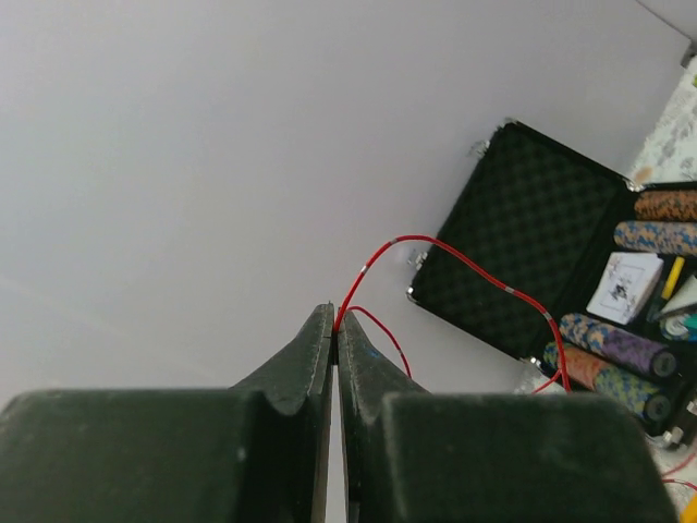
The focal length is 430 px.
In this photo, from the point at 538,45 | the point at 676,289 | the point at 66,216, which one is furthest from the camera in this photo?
the point at 538,45

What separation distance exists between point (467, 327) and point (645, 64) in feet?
1.696

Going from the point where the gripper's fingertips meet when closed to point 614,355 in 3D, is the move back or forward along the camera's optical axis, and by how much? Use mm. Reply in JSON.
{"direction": "forward", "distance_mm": 339}

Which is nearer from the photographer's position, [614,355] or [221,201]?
[614,355]

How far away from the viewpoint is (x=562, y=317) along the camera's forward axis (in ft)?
1.967

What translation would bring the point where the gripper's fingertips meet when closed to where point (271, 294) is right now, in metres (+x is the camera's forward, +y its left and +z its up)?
(0.475, 0.098, -0.025)

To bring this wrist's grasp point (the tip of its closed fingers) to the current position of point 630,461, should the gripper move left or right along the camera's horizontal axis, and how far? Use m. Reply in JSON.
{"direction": "right", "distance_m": 0.023}

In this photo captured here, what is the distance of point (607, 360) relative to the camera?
1.664 ft

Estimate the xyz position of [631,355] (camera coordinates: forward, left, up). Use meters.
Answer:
(0.466, -0.321, -0.100)

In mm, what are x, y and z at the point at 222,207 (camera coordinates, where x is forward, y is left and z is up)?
(604, 166, 82)

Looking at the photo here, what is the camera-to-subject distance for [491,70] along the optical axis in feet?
2.113

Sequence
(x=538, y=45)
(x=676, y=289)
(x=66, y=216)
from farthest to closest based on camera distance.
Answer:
(x=538, y=45)
(x=66, y=216)
(x=676, y=289)

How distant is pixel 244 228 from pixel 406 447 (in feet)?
1.968

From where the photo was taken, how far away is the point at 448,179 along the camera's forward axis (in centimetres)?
64.9

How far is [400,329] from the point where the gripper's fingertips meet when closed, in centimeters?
52.4

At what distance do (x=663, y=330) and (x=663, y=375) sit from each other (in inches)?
2.21

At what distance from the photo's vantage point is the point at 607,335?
50.6cm

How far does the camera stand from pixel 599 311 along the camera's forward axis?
55.5 centimetres

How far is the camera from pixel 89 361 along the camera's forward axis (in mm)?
589

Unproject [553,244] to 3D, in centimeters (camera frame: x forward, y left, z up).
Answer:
(61.6, -31.0, 3.0)

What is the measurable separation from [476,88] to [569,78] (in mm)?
155

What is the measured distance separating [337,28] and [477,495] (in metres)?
0.676

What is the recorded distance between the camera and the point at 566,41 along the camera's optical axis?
657mm

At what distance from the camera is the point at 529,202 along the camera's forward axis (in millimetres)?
616

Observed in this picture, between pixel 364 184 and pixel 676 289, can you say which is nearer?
pixel 676 289

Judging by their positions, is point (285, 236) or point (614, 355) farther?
point (285, 236)

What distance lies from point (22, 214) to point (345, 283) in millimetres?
447
